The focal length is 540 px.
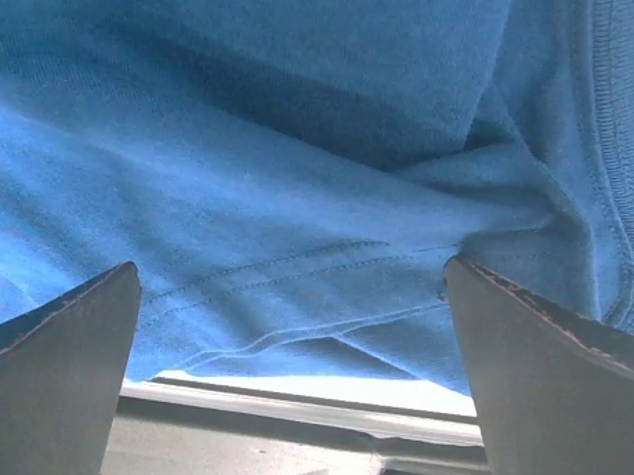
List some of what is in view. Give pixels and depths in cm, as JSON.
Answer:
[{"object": "hem", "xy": [310, 272], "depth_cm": 16.0}]

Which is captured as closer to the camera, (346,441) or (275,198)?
(275,198)

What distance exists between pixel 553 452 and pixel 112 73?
122 millimetres

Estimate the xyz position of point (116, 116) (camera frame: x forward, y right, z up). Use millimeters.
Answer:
(132, -50, 30)

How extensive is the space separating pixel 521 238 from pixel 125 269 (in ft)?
0.333

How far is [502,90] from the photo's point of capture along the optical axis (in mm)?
124

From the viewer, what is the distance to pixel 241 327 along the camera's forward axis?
176 mm

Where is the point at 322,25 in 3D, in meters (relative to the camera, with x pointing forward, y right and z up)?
(0.118, 0.001, 0.047)

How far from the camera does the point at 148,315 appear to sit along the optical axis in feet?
0.590

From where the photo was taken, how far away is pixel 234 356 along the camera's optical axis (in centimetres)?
19.3

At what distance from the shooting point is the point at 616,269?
0.141 metres

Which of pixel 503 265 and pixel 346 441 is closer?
pixel 503 265

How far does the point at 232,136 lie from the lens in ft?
0.434

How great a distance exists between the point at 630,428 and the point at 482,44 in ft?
0.258

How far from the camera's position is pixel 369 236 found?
14.6 centimetres

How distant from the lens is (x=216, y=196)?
0.486ft

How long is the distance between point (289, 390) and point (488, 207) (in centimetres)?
13.5

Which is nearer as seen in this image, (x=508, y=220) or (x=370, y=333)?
(x=508, y=220)
